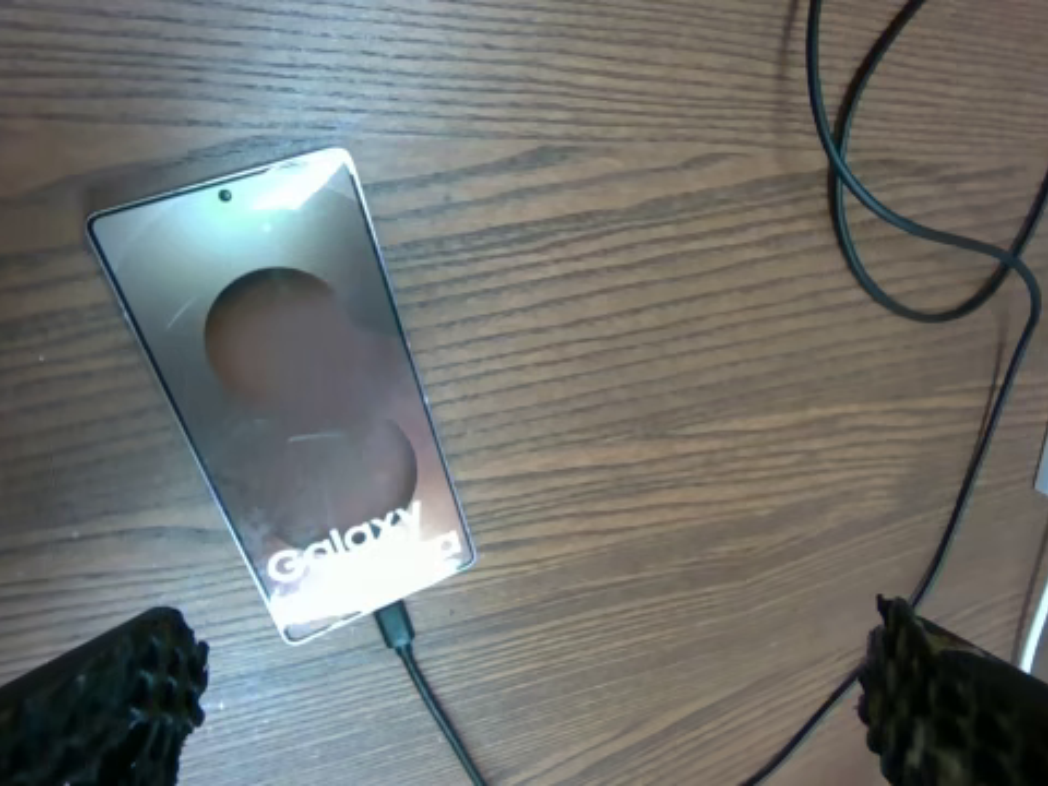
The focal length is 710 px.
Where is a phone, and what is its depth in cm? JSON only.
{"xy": [243, 254], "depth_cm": 21.6}
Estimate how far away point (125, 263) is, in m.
0.205
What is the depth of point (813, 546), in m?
0.390
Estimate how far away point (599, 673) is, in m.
0.348
